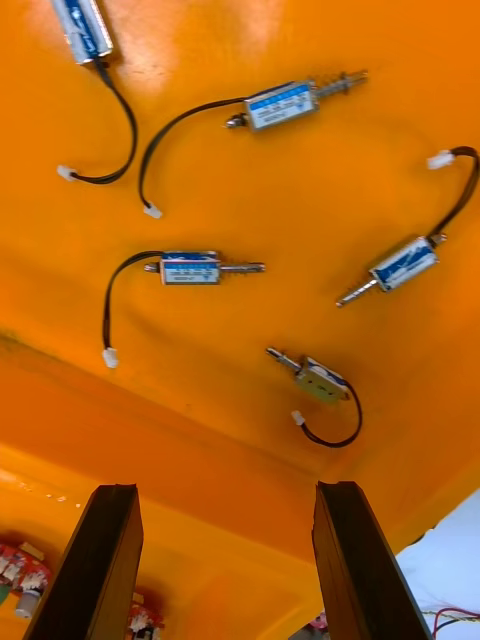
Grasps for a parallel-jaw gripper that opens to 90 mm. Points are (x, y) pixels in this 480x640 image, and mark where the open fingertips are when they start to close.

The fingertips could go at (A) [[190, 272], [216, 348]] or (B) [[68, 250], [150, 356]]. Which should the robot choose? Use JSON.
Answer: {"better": "B", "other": "finger_hits_object"}

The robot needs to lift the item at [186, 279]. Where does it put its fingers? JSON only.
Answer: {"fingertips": [[158, 227], [177, 299]]}

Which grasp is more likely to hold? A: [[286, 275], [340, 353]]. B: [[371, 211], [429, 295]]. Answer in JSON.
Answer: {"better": "B", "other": "misses"}

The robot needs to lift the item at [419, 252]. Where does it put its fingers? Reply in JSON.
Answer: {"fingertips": [[358, 243], [393, 297]]}

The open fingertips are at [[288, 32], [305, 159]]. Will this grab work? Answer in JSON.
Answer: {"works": true}

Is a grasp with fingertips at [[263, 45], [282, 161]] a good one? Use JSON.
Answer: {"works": true}

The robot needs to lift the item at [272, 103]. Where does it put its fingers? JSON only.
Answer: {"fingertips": [[284, 54], [304, 141]]}

